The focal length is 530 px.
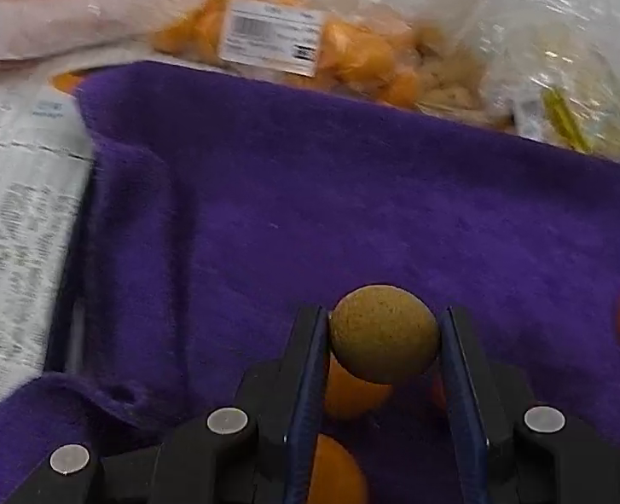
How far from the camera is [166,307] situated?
16.5cm

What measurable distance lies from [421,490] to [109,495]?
0.11 m

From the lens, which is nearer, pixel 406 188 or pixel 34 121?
pixel 34 121

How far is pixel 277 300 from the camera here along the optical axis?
0.19 meters

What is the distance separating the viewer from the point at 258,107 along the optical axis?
0.22m

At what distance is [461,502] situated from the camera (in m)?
0.15

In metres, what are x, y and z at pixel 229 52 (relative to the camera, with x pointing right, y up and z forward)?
(-0.047, 0.110, 0.276)

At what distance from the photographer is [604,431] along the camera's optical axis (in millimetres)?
184

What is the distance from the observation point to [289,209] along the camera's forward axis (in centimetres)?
22.4

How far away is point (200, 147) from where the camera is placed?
21.8 cm

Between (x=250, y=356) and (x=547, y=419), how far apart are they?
0.366ft

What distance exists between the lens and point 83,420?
0.11 meters

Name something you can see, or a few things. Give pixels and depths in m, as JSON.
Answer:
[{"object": "brownish-green round fruit", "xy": [385, 334], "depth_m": 0.112}, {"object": "purple towel", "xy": [358, 185], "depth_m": 0.243}]

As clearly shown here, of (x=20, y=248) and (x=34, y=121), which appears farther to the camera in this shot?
(x=34, y=121)

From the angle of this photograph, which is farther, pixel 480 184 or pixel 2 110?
pixel 480 184

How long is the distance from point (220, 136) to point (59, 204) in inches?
2.96

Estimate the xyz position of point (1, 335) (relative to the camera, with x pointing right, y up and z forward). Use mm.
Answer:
(-103, -30, 151)
